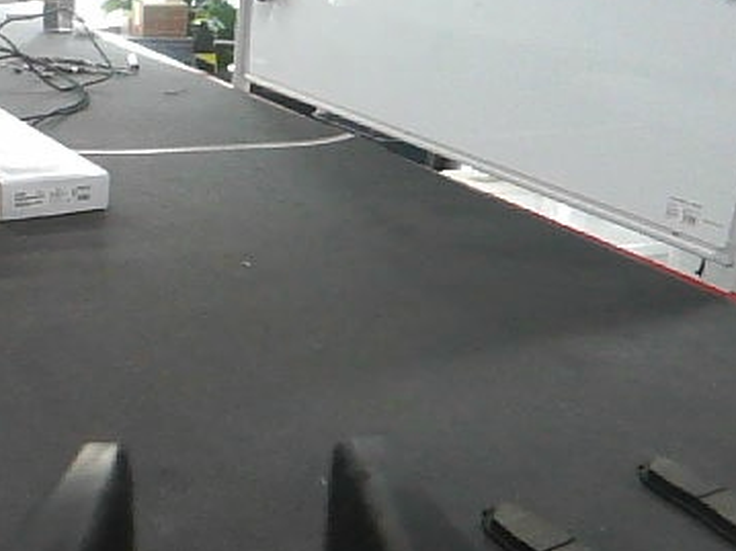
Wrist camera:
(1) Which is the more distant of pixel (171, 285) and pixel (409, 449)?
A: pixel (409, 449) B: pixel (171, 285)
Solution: B
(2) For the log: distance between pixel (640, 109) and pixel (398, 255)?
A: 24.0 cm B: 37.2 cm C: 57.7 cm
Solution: B
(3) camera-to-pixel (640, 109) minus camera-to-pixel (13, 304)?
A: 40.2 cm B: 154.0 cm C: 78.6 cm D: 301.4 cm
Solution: A
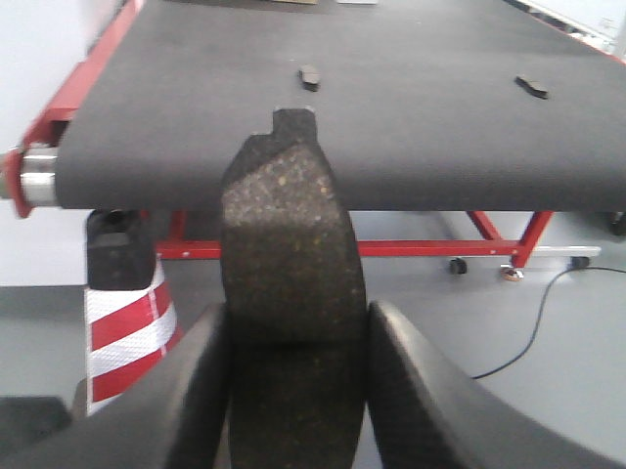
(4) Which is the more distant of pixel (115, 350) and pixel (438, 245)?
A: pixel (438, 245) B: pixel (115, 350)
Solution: A
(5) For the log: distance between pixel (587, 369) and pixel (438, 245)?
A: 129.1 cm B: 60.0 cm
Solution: B
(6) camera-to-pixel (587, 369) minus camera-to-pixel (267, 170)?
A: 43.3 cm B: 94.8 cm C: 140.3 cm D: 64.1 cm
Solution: C
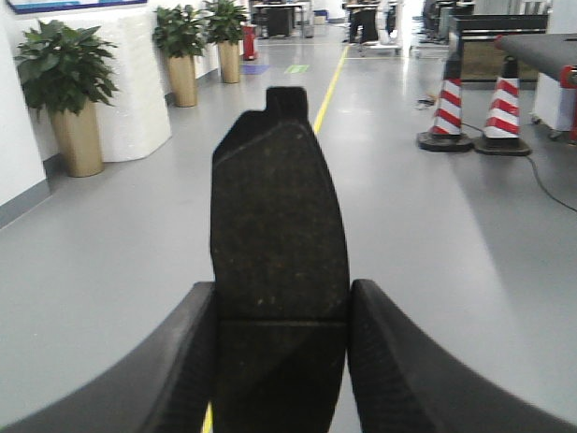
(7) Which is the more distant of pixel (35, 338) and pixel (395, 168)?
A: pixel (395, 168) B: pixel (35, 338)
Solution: A
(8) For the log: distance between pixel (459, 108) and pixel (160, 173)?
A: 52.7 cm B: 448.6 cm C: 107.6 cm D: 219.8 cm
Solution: D
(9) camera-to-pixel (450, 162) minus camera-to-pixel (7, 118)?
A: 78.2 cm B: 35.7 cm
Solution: A
